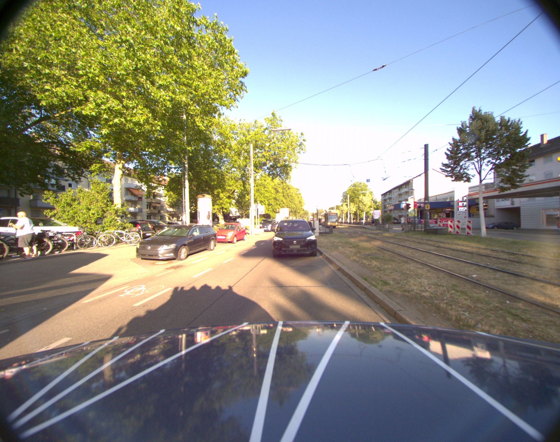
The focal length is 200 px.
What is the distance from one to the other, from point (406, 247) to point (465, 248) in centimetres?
272

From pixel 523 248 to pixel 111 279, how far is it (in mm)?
16516

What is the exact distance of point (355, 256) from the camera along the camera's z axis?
321 inches

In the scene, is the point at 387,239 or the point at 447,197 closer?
the point at 387,239

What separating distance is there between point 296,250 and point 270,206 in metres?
50.1

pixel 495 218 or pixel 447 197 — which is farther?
pixel 447 197

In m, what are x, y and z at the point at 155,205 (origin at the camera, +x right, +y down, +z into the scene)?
(-32.85, -4.60, 51.33)

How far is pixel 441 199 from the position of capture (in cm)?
5541

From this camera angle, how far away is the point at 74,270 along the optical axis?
6.62 m

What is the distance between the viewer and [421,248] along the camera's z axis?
10.5m

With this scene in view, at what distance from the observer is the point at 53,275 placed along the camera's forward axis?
6.06 metres

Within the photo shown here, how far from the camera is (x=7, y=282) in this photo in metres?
5.30

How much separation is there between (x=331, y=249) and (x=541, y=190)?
93.5 ft

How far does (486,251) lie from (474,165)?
21.6 ft

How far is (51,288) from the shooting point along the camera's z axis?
5.06 metres

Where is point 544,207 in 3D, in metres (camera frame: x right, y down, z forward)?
(41.45, -2.54, 30.97)

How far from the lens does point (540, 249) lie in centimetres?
860

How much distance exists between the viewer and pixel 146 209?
5051cm

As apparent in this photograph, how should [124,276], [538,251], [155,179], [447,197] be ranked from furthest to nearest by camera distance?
[447,197], [155,179], [538,251], [124,276]

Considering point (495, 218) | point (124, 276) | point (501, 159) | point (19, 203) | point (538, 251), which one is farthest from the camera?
point (495, 218)

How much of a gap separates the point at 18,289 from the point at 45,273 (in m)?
1.42

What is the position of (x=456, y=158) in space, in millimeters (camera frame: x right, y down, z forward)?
(10905, -4018, 12197)

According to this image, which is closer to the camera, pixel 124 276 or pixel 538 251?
pixel 124 276
